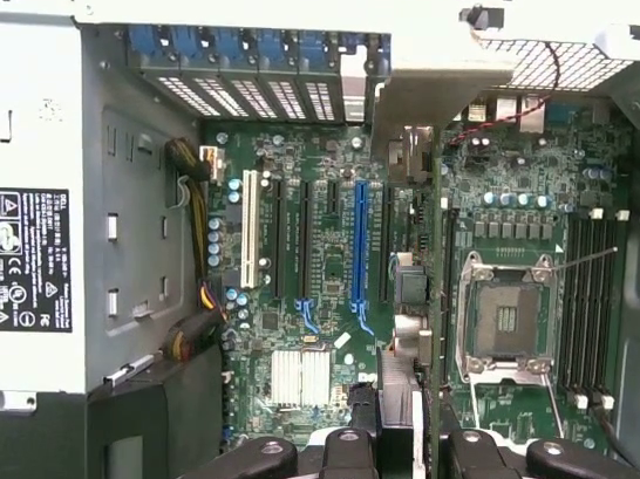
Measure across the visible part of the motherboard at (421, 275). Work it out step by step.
Physical size ≈ 31.7 cm
Endpoints: (210, 273), (621, 277)
Size in the image = √((621 - 210)² + (277 - 273)²) = 411 px
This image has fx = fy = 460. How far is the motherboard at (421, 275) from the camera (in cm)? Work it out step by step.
Distance = focal length × physical size / size in the image = 460 × 31.7 / 411 = 35.5 cm
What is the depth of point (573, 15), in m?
0.197
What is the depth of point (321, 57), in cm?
23.3
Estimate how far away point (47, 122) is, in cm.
19.9
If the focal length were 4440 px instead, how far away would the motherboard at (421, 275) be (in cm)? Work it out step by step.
Distance = focal length × physical size / size in the image = 4440 × 31.7 / 411 = 342.5 cm
